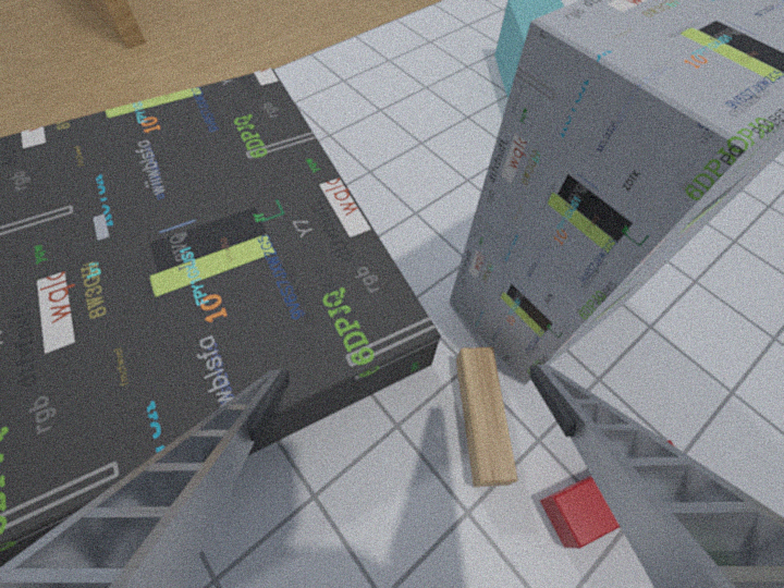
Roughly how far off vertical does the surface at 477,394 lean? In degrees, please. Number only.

90

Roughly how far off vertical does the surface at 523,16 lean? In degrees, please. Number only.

89

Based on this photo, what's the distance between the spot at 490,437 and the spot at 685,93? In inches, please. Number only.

5.4

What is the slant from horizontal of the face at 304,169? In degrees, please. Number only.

0

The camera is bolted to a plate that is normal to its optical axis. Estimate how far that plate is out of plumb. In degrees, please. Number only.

59

